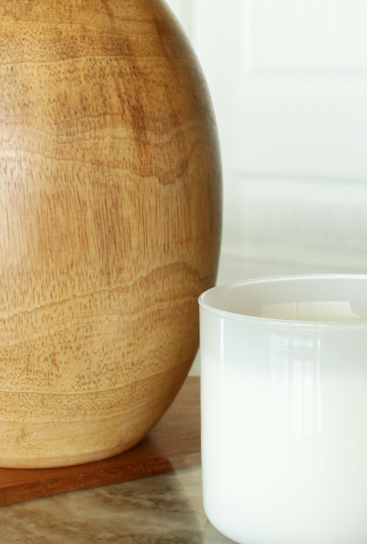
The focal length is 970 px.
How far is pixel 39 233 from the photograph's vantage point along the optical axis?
41 cm

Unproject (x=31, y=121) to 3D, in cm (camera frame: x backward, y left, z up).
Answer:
(-41, 6, 6)

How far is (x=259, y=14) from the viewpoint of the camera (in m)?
2.76

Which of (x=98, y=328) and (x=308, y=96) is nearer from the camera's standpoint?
(x=98, y=328)

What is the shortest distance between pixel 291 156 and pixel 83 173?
2.40 metres

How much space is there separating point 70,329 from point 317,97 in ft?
7.68

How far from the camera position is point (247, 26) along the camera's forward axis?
279 centimetres

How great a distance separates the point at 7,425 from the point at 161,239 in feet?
0.37

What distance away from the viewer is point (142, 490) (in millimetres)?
463

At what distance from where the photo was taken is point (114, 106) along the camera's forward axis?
420mm

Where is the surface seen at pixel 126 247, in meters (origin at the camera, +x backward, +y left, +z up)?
(-0.43, 0.03, 0.01)

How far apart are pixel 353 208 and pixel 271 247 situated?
1434 mm

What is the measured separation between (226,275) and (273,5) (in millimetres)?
1926

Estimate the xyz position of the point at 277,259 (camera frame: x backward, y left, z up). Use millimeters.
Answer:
(-1047, -100, 13)

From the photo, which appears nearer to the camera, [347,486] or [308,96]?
[347,486]

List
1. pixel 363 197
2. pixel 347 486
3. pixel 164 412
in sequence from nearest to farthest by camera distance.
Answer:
1. pixel 347 486
2. pixel 164 412
3. pixel 363 197

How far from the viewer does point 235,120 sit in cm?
287

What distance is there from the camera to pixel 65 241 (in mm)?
417

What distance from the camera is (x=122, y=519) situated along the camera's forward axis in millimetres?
429

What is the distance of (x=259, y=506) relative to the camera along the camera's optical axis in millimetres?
380

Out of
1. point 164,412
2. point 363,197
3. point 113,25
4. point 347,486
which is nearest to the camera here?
point 347,486

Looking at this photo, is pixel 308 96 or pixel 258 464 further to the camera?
pixel 308 96

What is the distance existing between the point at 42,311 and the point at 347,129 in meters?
2.30
